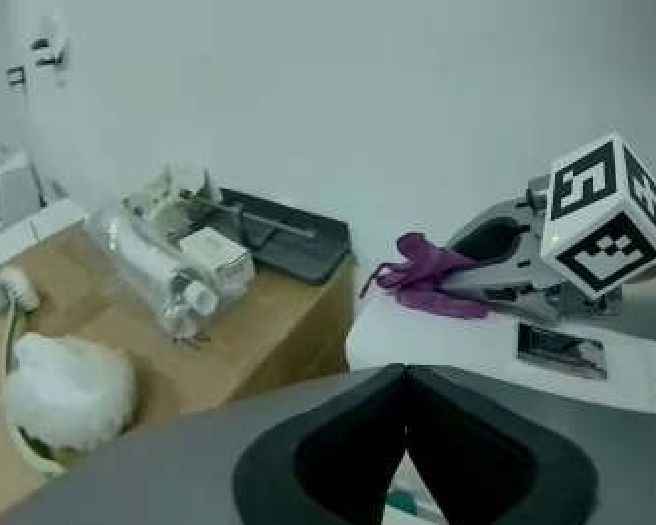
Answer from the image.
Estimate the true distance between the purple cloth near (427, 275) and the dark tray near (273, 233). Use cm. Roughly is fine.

33 cm

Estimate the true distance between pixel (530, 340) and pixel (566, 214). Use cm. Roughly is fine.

14 cm

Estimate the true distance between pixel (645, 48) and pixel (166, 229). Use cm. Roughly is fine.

73 cm

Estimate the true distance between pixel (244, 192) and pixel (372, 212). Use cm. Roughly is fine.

27 cm

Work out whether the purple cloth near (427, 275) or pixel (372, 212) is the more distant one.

Pixel (372, 212)

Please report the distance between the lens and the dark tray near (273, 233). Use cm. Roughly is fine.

54 cm

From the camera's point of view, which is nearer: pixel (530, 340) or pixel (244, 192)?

Pixel (530, 340)

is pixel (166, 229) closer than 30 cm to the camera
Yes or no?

No

